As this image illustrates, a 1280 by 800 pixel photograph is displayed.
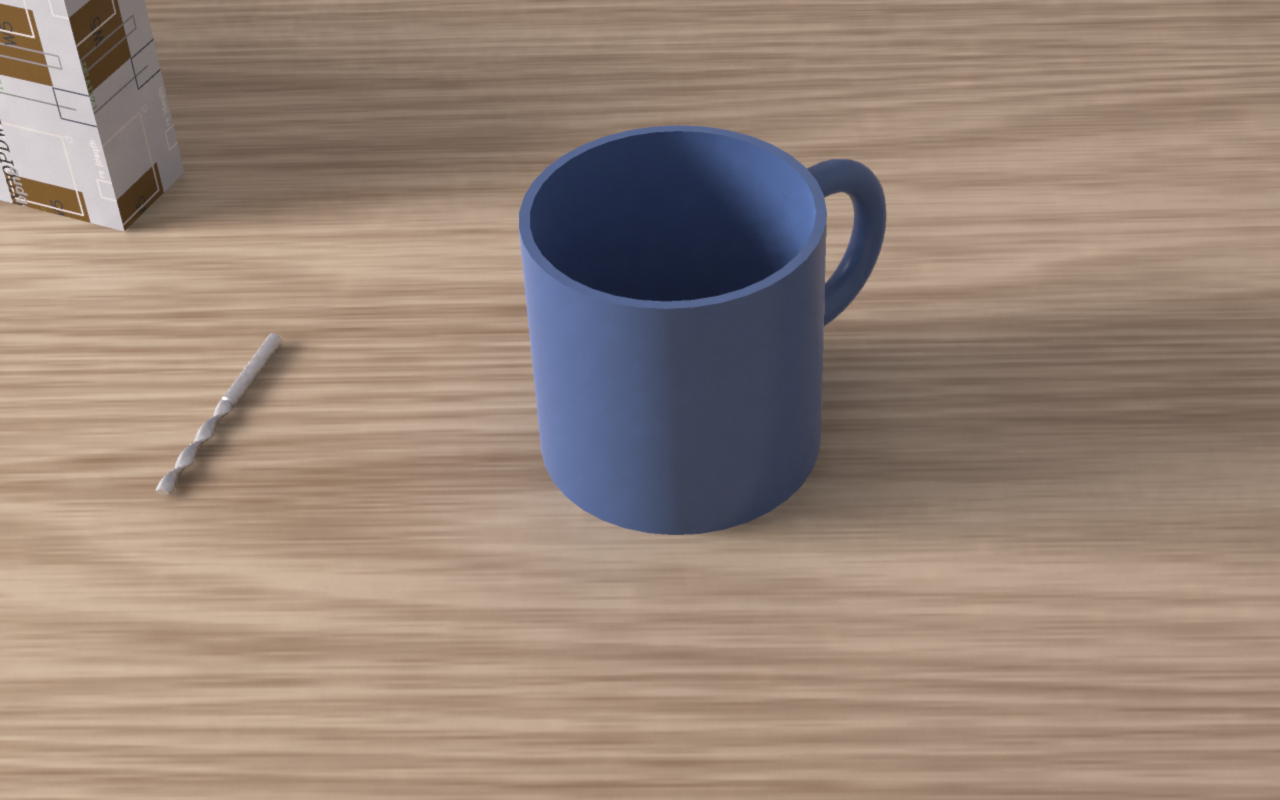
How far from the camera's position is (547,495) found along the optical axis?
0.589 m

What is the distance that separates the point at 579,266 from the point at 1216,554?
20.0 centimetres

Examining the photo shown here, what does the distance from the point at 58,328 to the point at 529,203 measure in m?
0.191

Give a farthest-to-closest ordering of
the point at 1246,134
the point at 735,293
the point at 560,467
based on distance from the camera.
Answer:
the point at 1246,134 > the point at 560,467 > the point at 735,293

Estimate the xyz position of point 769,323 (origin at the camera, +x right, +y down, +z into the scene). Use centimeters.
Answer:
(3.4, -2.0, 53.4)

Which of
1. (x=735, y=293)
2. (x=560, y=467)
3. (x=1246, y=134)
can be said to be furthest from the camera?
(x=1246, y=134)

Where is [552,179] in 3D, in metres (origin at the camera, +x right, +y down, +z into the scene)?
(-0.025, -0.062, 0.568)

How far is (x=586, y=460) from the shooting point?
0.568 m

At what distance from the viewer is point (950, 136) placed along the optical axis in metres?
0.718

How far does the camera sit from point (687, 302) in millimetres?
521

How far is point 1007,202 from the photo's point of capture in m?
0.687

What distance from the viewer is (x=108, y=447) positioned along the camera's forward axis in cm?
61.3

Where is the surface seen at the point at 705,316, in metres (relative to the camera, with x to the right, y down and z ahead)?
(0.017, -0.022, 0.522)

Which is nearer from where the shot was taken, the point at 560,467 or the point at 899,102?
the point at 560,467

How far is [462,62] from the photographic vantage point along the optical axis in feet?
2.522

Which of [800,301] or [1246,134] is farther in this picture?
[1246,134]

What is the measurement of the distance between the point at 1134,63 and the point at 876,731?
335mm

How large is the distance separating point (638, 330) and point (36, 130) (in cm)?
26.5

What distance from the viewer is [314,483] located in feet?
1.959

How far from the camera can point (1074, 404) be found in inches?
23.99

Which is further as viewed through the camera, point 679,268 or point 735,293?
point 679,268

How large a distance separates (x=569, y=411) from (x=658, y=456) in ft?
0.093

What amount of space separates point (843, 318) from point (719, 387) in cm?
11.6
